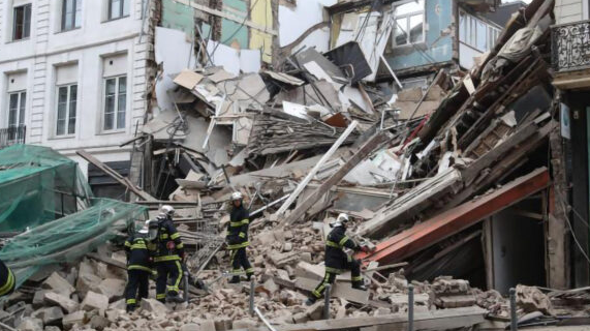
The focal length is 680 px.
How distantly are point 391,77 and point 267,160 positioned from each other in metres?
8.08

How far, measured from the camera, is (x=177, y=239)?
11.3 metres

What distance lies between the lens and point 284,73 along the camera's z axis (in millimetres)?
23118

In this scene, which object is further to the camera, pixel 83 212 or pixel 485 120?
pixel 485 120

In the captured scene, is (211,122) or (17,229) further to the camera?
(211,122)

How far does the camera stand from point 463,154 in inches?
579

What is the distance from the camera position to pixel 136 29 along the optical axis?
72.3ft

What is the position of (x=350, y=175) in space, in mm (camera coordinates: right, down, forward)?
(1337, 235, 16121)

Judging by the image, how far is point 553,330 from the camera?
32.8 feet

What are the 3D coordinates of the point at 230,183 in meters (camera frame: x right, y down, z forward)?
(-1.70, 0.48, 18.05)

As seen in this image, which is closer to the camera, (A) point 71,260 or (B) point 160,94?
(A) point 71,260

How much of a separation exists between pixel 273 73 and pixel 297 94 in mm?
1031

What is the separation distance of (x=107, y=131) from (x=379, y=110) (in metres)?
9.22

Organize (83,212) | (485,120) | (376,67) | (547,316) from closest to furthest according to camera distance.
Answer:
(547,316), (83,212), (485,120), (376,67)

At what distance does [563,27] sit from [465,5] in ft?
39.4

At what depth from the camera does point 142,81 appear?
2181 centimetres

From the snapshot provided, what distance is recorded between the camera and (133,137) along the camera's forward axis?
21.9 metres

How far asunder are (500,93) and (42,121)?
1659cm

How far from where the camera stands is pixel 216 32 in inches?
938

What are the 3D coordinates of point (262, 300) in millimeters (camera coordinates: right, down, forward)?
(-513, 2170, 10922)

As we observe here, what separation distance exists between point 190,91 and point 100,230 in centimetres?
963

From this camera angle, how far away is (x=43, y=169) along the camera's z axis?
1380cm

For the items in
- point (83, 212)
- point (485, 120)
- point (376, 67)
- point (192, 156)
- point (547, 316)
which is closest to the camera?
point (547, 316)
